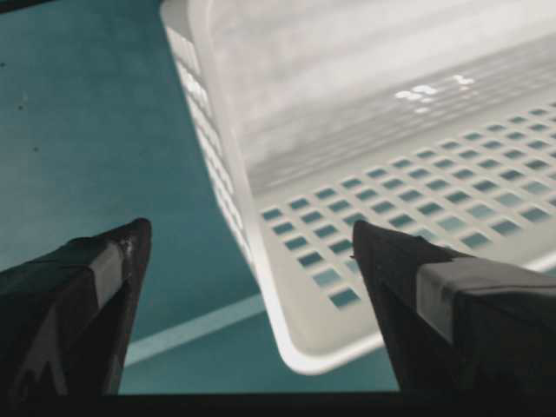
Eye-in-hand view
Which is the more faraway one, the spot at (119, 121) or the spot at (235, 379)?
the spot at (235, 379)
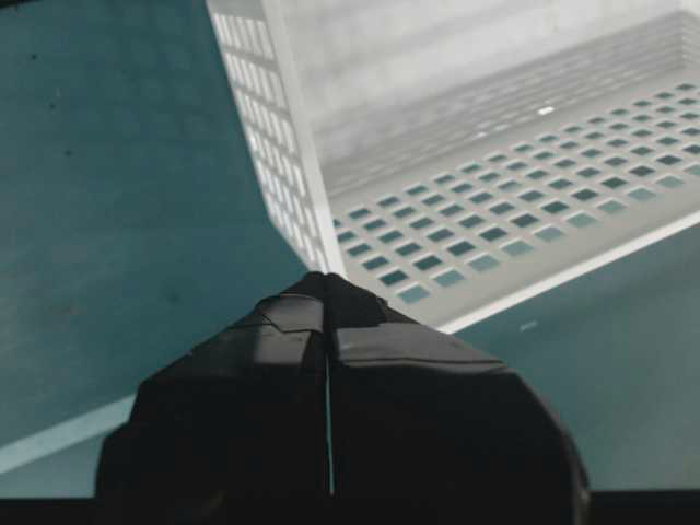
Which is the more faraway one, the spot at (588, 370) or the spot at (564, 68)?
the spot at (588, 370)
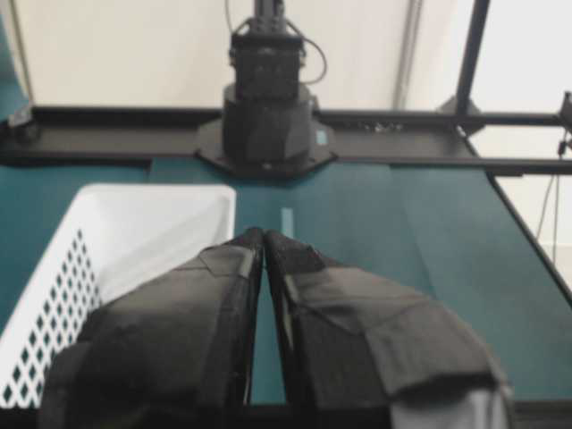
Which is the more faraway one, the spot at (46, 180) or the spot at (124, 207)?
the spot at (46, 180)
